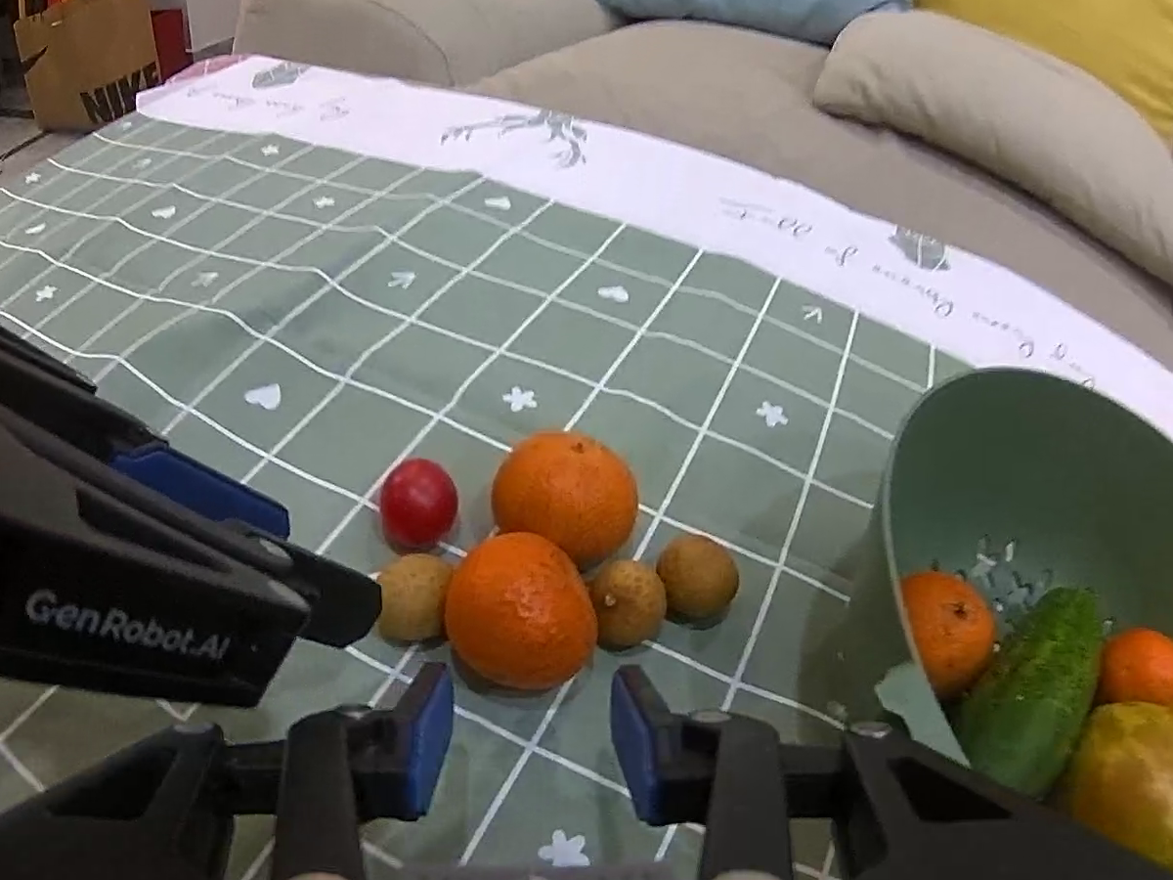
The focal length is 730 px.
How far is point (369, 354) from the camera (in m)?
0.31
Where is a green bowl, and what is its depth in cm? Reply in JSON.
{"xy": [1020, 481], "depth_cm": 23.3}
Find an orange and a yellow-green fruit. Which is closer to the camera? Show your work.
Orange: at (521, 623), depth ≈ 19.2 cm
Yellow-green fruit: at (412, 583), depth ≈ 21.3 cm
Compare the depths: 19.2 < 21.3
Closer: orange
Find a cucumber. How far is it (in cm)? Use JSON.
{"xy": [1020, 720], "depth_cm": 15.0}
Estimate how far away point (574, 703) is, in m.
0.21
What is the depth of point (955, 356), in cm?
35.1
